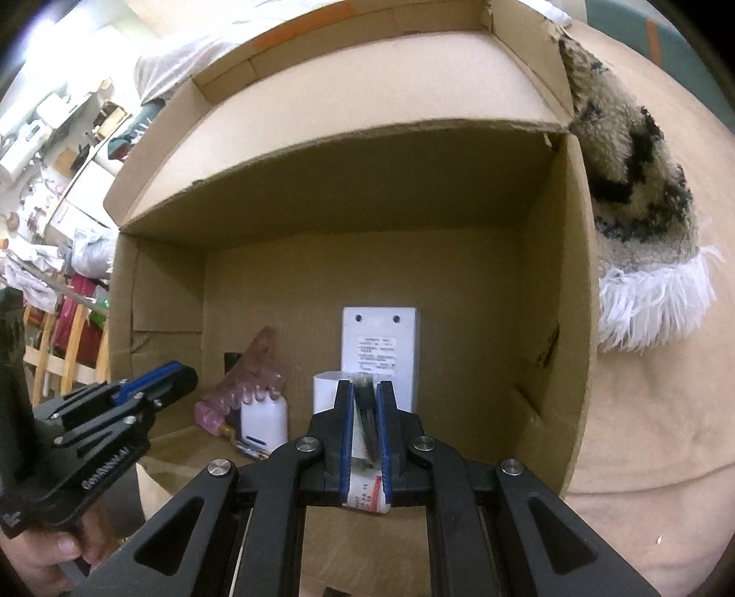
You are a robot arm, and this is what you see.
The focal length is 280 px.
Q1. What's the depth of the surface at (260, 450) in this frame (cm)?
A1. 19.1 centimetres

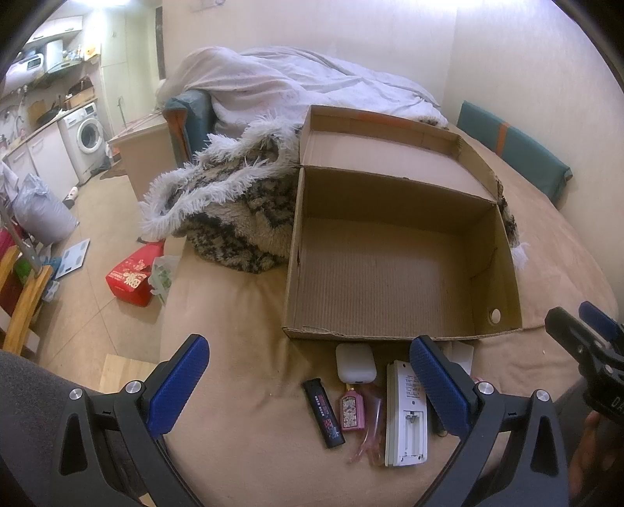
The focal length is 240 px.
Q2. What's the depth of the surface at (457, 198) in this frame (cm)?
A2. 26.8 centimetres

